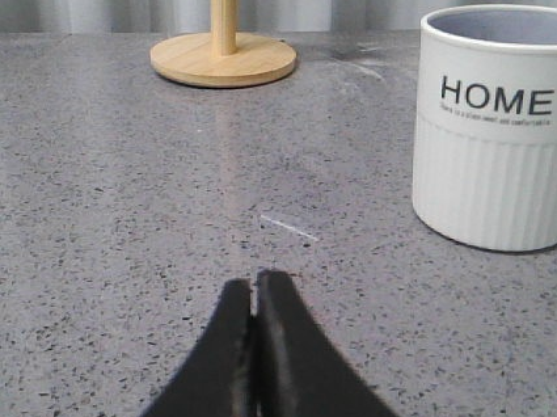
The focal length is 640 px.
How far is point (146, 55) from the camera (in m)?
0.61
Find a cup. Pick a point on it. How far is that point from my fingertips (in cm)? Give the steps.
Where the fingertips would meet: at (263, 324), depth ≈ 11.7 cm
Cup: at (513, 126), depth ≈ 26.9 cm
Forward = object depth − fingertip depth = 26.9 − 11.7 = 15.2 cm
Right of the fingertips ≈ 10.8 cm
Down from the fingertips ≈ -4.1 cm
Straight-line distance = √(forward² + right² + down²) = √(15.2² + 10.8² + (-4.1)²) = 19.1 cm
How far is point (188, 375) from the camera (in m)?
0.08
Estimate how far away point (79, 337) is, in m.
0.25
